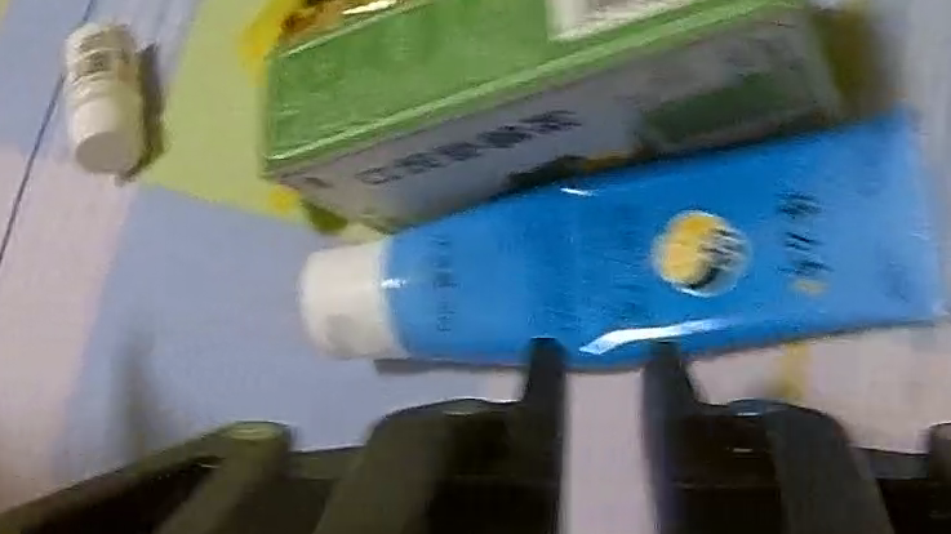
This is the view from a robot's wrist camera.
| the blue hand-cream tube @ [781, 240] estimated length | 0.138 m |
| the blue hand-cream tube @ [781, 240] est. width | 0.041 m |
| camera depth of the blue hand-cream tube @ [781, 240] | 0.198 m |
